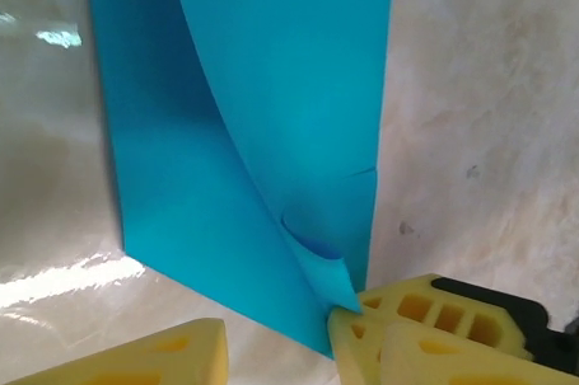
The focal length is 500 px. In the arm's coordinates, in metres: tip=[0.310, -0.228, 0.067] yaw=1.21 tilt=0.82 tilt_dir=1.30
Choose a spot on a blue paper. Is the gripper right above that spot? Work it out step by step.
Blue paper: at (246, 195)
Where the gripper would land: (162, 247)
Offset right in the image ≈ 0.026 m
Offset up in the image ≈ 0.005 m
Image right, in the arm's axes = (cos(yaw), sin(yaw)) = (cos(1.21), sin(1.21)) = (0.353, 0.936)
Image up, in the arm's axes = (-sin(yaw), cos(yaw)) = (-0.936, 0.353)
Move = offset right * image right + offset up * image up = 0.026 * (0.353, 0.936) + 0.005 * (-0.936, 0.353) = (0.004, 0.026) m
Target = tip + move = (0.310, -0.228) + (0.004, 0.026) = (0.314, -0.202) m
Length of the move = sqrt(0.004^2 + 0.026^2) = 0.026 m
Lined up (within 0.02 m)? 0.026 >= 0.02, so no
